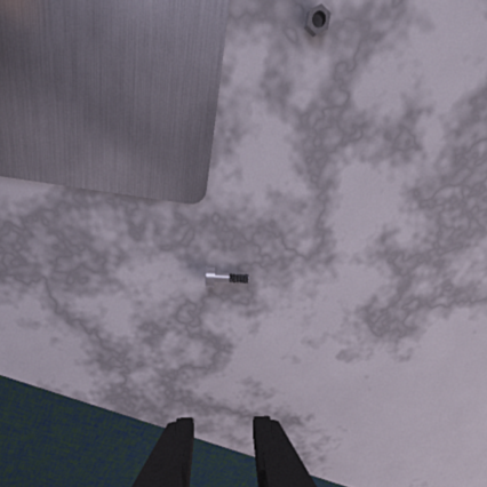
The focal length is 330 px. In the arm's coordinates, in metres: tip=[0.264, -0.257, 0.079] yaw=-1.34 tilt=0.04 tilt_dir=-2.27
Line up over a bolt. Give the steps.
Bolt: pixel (223, 277)
Going straight down, the gripper lands at: (218, 266)
Offset right in the image ≈ 0.003 m
Offset up in the image ≈ -0.004 m
Image right, in the arm's axes = (cos(yaw), sin(yaw)) = (cos(-1.34), sin(-1.34)) = (0.229, -0.973)
Image up, in the arm's axes = (-sin(yaw), cos(yaw)) = (0.973, 0.229)
Move = offset right * image right + offset up * image up = 0.003 * (0.229, -0.973) + (-0.004) * (0.973, 0.229) = (-0.003, -0.004) m
Target = tip + move = (0.264, -0.257) + (-0.003, -0.004) = (0.261, -0.261) m
Length of the move = sqrt((-0.003)^2 + (-0.004)^2) = 0.005 m
Already lined up (within 0.02 m)? 0.005 < 0.02, so yes
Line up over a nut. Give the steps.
Nut: pixel (325, 17)
Going straight down, the gripper lands at: (218, 266)
Offset right in the image ≈ 0.064 m
Offset up in the image ≈ 0.158 m
Image right, in the arm's axes = (cos(yaw), sin(yaw)) = (cos(-1.34), sin(-1.34)) = (0.229, -0.973)
Image up, in the arm's axes = (-sin(yaw), cos(yaw)) = (0.973, 0.229)
Move = offset right * image right + offset up * image up = 0.064 * (0.229, -0.973) + 0.158 * (0.973, 0.229) = (0.168, -0.026) m
Target = tip + move = (0.264, -0.257) + (0.168, -0.026) = (0.432, -0.283) m
Length of the move = sqrt(0.168^2 + (-0.026)^2) = 0.170 m
Already lined up (within 0.02 m)? 0.170 >= 0.02, so no
